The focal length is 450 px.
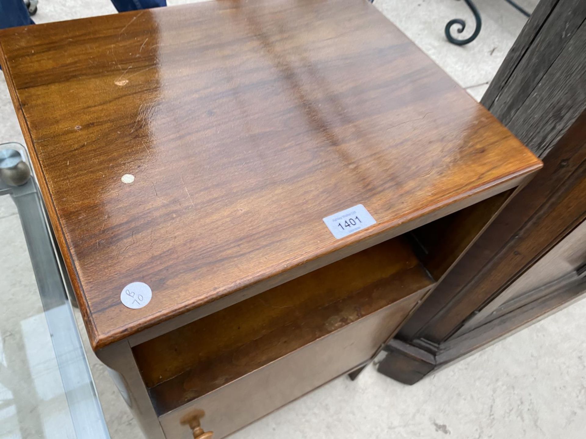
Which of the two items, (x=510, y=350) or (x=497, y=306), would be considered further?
(x=510, y=350)

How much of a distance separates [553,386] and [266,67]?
988 mm

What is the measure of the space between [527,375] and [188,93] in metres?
1.00

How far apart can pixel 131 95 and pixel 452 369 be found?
91 centimetres

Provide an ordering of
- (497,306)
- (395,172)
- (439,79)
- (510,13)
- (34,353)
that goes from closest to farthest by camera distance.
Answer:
(395,172), (439,79), (34,353), (497,306), (510,13)

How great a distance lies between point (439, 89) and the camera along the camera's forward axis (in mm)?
487

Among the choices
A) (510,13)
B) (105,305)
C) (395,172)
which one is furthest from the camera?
(510,13)

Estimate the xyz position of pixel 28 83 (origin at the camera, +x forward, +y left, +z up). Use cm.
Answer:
(43, 26, 13)

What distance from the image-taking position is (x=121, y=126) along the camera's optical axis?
1.36 ft

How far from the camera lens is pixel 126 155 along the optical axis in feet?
1.29

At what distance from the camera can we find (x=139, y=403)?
42 cm

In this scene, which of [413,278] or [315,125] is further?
[413,278]

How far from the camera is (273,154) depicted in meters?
0.41

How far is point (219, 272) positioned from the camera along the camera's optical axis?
339 mm

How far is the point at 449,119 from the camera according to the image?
46 cm

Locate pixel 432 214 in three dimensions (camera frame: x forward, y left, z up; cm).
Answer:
(40, -12, 0)

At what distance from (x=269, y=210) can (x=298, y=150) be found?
77 mm

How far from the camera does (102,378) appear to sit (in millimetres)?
904

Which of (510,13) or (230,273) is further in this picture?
(510,13)

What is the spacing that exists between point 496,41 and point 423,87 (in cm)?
139

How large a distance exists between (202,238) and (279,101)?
18cm

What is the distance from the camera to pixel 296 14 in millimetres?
559

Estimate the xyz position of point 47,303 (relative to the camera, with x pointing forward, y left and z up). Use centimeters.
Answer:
(63, 35, -12)
